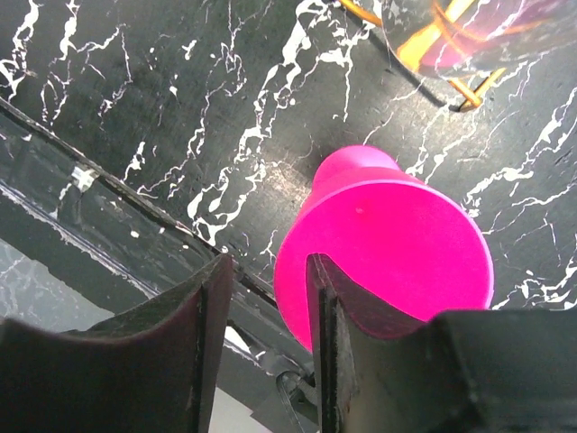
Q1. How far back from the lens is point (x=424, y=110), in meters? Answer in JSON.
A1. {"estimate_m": 0.267}

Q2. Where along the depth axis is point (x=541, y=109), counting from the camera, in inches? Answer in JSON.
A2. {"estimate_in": 10.1}

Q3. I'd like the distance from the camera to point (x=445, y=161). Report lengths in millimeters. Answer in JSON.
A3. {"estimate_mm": 275}

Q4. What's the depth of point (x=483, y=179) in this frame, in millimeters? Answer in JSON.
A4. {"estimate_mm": 276}

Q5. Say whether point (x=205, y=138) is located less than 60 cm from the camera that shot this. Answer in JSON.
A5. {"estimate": true}

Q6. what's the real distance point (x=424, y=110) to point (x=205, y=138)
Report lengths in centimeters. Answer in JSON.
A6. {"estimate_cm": 17.5}

